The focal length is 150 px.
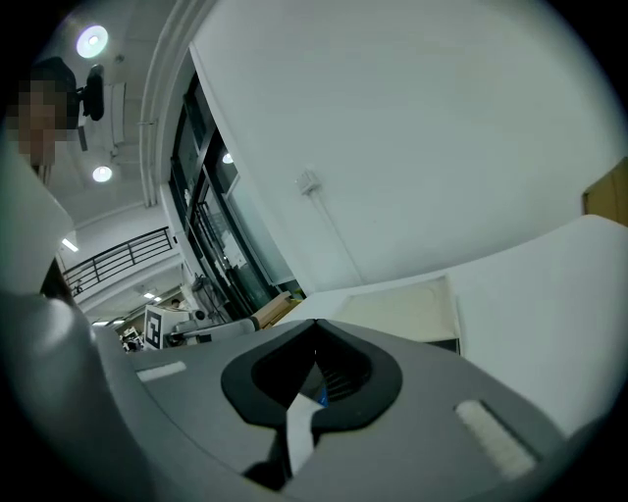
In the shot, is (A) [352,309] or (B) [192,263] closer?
(A) [352,309]

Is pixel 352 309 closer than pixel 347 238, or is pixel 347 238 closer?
pixel 352 309

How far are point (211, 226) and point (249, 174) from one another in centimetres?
193.1

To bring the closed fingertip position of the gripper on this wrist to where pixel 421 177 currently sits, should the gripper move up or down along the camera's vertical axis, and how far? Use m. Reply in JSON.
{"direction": "up", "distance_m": 0.281}

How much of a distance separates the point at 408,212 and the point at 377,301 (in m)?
0.349

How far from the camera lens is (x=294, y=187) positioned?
674 millimetres

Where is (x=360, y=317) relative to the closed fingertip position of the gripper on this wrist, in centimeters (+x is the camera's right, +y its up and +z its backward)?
(10.8, -9.5, -17.9)

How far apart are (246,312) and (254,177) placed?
239.0 cm

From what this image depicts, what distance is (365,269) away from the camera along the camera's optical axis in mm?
628

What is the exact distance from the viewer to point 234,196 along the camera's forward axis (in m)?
1.603

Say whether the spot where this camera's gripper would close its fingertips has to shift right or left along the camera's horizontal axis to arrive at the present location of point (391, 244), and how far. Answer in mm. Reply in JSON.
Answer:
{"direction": "right", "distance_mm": 311}

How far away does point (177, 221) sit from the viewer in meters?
3.268

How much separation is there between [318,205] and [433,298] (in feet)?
1.800

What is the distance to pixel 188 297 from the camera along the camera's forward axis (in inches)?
134.28

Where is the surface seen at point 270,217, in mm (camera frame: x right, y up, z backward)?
(-241, 169, -814)

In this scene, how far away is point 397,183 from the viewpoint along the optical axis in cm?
44.7

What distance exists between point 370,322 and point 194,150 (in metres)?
3.314

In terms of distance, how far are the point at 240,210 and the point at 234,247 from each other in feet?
1.964

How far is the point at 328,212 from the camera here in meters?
0.632

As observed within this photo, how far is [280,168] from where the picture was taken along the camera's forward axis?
2.225 ft

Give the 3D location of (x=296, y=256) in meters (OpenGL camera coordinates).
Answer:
(-0.089, -0.053, -0.815)

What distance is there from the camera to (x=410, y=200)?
44.3 centimetres

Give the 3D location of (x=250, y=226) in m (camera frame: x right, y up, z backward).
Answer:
(-0.709, 0.228, -1.608)

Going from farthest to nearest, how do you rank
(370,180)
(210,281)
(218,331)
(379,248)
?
1. (210,281)
2. (379,248)
3. (370,180)
4. (218,331)

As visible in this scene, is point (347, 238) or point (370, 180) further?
point (347, 238)

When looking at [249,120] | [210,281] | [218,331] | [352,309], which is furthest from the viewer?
[210,281]

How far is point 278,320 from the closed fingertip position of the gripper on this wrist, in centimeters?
74.9
